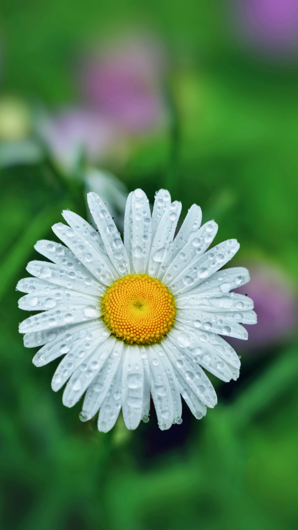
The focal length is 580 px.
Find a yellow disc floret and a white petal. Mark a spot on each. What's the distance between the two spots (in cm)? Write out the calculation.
Yellow disc floret: pixel (138, 309), depth ≈ 11.4 cm
White petal: pixel (132, 387), depth ≈ 10.9 cm
Gap in the image plane ≈ 1.4 cm
Depth gap = 11.4 − 10.9 = 0.5 cm
Total distance = √(gap in the image plane² + depth gap²) = √(1.4² + 0.5²) = 1.5 cm
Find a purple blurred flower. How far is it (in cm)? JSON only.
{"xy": [128, 83], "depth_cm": 17.9}
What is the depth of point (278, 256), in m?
0.166
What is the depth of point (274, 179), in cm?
17.4
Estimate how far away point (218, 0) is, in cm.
19.2
